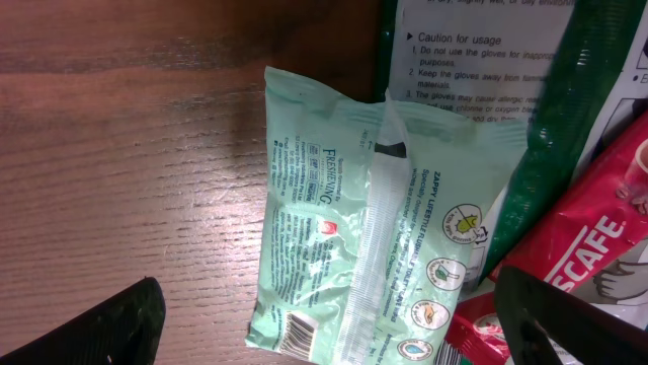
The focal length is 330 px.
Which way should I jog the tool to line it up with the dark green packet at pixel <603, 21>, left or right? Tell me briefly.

Right, as far as I can tell.

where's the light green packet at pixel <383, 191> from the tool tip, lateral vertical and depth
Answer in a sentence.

It needs 20mm right, 24mm up and 24mm forward.

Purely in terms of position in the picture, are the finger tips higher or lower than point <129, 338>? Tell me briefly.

In the picture, the finger tips appear higher than point <129, 338>.

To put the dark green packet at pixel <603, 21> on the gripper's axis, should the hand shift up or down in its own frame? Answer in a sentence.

Move the gripper up.

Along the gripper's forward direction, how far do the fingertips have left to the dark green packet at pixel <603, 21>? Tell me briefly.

Looks like 42mm.

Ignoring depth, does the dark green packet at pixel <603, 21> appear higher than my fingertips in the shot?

Yes.

